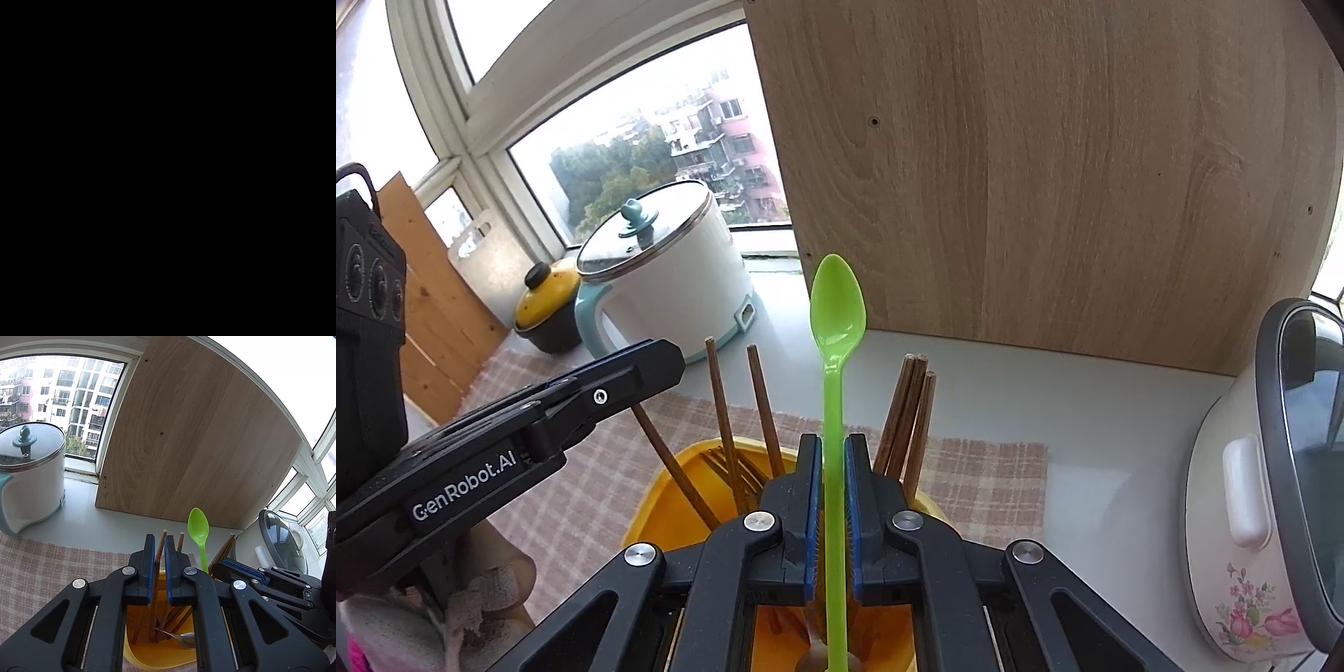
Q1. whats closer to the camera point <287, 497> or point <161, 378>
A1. Point <161, 378>.

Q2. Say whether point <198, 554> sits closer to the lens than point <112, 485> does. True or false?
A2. False.

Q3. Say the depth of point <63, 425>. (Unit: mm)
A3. About 313mm.

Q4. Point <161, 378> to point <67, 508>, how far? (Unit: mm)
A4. About 326mm.

